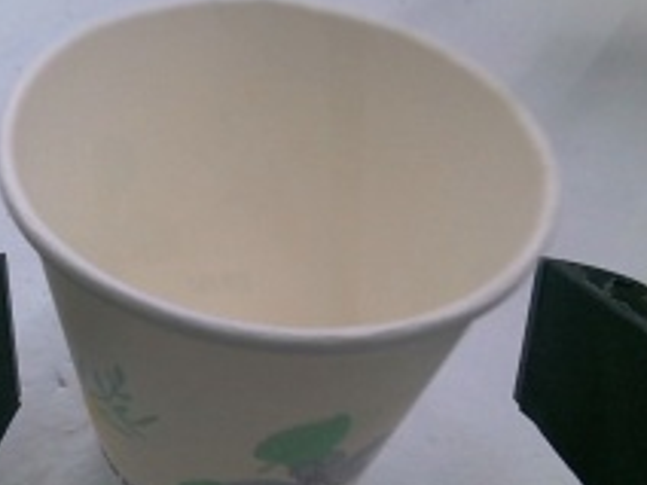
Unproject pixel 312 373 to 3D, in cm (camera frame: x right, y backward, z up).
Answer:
(-0.1, -6.8, -1.4)

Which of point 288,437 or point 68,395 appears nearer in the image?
point 288,437

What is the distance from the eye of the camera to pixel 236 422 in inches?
2.86

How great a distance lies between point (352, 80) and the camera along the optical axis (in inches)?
4.26

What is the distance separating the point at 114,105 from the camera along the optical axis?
95mm

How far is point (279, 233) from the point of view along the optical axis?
0.409ft

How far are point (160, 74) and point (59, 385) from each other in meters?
0.082

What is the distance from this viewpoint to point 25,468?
127mm

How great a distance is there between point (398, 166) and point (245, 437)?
0.052 meters

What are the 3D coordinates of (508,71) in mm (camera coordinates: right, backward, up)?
(74, -297, 70)

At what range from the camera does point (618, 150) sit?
0.856 ft

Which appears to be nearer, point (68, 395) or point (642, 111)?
point (68, 395)

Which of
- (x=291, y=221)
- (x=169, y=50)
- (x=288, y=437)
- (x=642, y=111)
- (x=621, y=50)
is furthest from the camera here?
(x=621, y=50)

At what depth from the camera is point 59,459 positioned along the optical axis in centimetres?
13.1

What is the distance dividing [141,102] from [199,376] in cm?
5.0

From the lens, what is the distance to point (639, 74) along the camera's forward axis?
0.313 m
